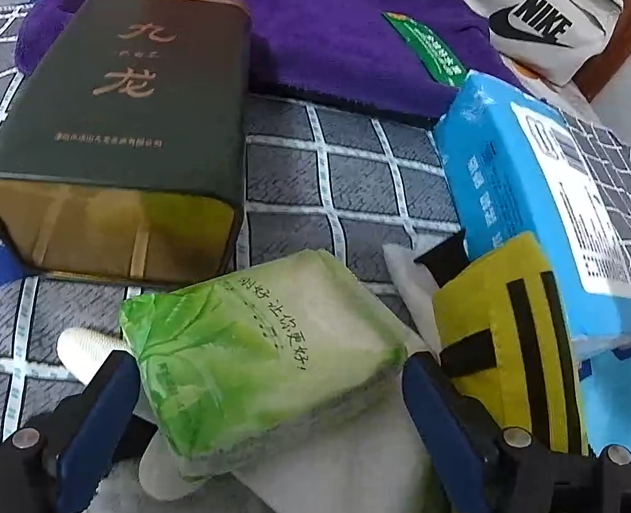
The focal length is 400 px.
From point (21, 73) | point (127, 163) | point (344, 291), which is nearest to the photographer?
point (127, 163)

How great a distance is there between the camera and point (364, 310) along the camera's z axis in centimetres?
11.8

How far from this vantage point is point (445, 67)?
299mm

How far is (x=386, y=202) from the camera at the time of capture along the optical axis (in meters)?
0.202

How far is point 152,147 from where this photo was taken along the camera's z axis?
0.313 feet

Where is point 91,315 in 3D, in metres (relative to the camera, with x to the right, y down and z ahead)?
(-0.080, 0.022, 0.126)

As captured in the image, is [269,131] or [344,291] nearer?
[344,291]

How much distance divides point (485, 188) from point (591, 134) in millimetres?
356

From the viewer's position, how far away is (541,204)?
0.525 ft

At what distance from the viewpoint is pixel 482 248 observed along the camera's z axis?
0.193 meters

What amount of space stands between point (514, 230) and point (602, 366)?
13.8cm

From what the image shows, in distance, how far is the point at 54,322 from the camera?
12.0 centimetres

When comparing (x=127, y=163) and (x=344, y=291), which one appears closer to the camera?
(x=127, y=163)

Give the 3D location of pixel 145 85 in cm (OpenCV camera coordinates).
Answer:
(-5.1, -5.3, 10.5)

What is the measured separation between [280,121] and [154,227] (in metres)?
0.119

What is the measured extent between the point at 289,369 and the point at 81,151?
0.260 ft

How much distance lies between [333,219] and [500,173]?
3.46 inches

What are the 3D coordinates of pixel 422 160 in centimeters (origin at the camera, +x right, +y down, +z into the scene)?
(6.6, -5.7, 23.0)

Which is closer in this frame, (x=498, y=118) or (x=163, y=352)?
(x=163, y=352)

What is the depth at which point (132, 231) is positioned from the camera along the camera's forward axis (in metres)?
0.106

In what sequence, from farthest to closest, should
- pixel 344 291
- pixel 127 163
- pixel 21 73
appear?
pixel 21 73
pixel 344 291
pixel 127 163

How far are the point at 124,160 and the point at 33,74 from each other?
57 mm

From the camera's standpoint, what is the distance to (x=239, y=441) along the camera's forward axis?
0.088 metres
